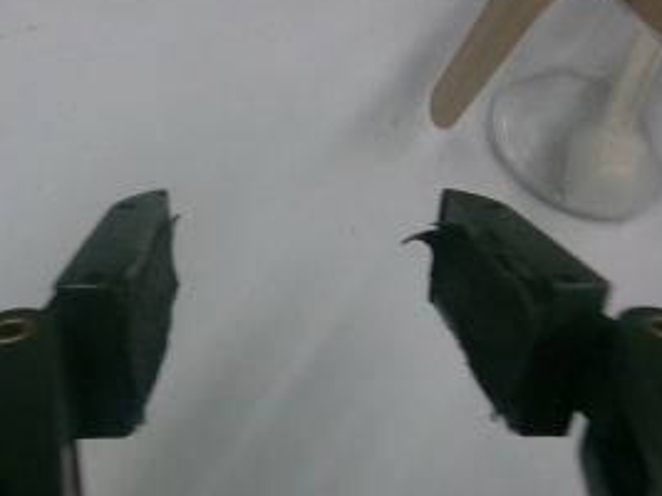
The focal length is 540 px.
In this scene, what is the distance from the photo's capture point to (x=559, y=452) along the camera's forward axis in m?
0.177

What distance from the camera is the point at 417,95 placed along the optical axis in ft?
0.756

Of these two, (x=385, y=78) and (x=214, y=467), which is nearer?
(x=214, y=467)

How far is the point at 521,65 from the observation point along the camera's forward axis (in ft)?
0.822

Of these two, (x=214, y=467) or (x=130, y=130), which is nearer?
(x=214, y=467)

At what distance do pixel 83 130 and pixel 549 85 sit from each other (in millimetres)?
197

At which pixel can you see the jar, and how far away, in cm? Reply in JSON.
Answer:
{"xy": [596, 130], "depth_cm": 24.0}

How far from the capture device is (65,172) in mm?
181

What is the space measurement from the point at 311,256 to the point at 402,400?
0.055 metres

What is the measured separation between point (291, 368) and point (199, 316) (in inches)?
1.32

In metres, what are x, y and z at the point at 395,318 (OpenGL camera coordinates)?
(0.021, -0.024, -0.184)

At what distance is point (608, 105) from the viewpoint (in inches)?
9.67

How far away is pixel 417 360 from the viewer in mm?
179

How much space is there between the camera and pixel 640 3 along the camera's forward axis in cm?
14.5

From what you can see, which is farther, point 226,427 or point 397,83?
point 397,83

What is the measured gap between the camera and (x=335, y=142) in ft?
0.693

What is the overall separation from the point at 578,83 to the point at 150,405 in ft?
0.736

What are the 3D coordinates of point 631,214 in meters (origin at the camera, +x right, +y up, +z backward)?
(0.116, 0.013, -0.225)
